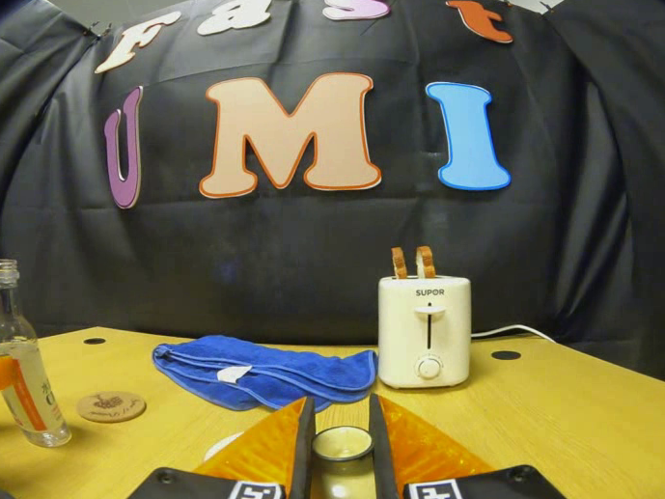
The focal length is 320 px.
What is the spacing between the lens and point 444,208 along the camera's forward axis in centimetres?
61.3

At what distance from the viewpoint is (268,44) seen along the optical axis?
627mm

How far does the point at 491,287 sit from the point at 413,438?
0.595m

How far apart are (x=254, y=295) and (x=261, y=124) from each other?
41.0 centimetres

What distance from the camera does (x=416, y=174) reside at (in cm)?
61.6

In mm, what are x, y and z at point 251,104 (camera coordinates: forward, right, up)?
(587, -177, 356)

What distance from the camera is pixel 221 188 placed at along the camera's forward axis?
1.961ft

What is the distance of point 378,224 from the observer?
2.032 feet

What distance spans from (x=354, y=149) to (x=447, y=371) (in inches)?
19.82

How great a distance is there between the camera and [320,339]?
0.641 m

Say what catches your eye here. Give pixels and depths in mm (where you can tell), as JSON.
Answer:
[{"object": "round coaster", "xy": [111, 405], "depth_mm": 246}, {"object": "cup", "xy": [343, 477], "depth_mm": 82}, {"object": "bottle", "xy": [38, 395]}, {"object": "white toaster", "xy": [425, 330], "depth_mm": 387}, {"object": "blue cloth", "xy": [267, 374], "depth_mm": 383}]

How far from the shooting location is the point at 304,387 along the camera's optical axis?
36.9 centimetres

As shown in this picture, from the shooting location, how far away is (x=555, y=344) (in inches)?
19.96

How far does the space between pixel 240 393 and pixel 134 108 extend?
2.109ft

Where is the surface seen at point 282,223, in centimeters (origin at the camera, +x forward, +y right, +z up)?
(61.9, -10.2, 6.0)

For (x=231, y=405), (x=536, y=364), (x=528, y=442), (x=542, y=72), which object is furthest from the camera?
(x=542, y=72)

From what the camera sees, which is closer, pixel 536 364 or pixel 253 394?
pixel 253 394

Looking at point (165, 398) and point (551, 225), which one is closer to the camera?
point (165, 398)
